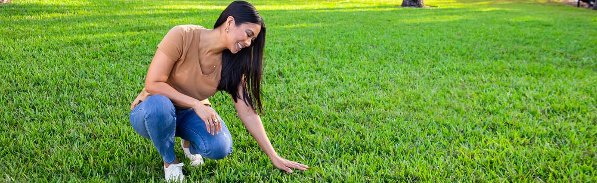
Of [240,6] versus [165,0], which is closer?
[240,6]

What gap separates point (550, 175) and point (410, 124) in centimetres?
99

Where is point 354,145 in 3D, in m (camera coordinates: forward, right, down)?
(2.78, 0.37, 0.36)

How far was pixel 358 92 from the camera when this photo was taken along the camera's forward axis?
3.94 m

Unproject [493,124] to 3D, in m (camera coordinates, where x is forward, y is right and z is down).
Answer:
(3.25, 1.52, 0.26)

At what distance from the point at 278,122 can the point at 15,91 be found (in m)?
2.23

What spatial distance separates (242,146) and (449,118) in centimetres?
167

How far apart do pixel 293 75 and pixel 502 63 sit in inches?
114

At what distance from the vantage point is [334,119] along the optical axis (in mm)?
3262

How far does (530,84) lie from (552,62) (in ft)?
5.51

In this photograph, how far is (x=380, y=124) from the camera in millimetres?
3146

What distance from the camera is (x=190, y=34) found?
216 cm

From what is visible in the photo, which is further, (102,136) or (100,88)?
(100,88)

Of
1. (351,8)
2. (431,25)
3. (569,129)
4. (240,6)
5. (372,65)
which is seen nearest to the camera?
(240,6)

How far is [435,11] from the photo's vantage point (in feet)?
44.9

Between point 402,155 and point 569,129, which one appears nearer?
point 402,155

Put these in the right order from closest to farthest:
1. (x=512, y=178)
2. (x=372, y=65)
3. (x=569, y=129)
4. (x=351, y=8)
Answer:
(x=512, y=178), (x=569, y=129), (x=372, y=65), (x=351, y=8)

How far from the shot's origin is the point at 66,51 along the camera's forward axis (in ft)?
15.6

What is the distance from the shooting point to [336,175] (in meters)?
2.40

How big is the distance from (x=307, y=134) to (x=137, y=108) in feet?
4.20

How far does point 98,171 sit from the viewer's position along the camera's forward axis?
232cm

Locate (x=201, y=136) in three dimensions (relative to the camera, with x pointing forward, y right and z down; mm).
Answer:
(2129, -495, 229)

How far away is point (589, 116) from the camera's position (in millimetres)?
3426
